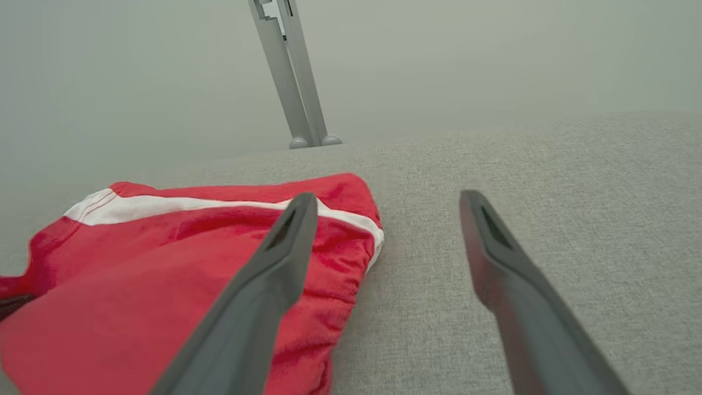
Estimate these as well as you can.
(1) Checking: how far is the surface at (118, 390) from my camera right now? Use centimetres.
Solution: Maybe 17.9cm.
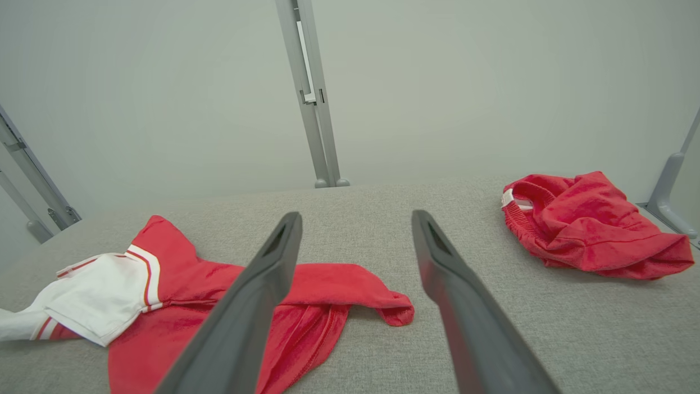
(2) Checking: how far is the surface at (110, 311) from my camera right now? Use centimetres.
Solution: Maybe 28.4cm.
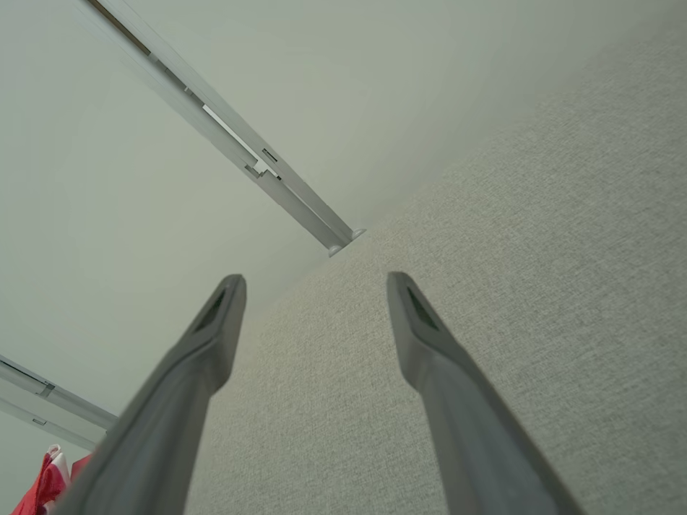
(3) Checking: how far is the surface at (314, 73) from my camera right now? Use centimetres.
Solution: Maybe 61.8cm.
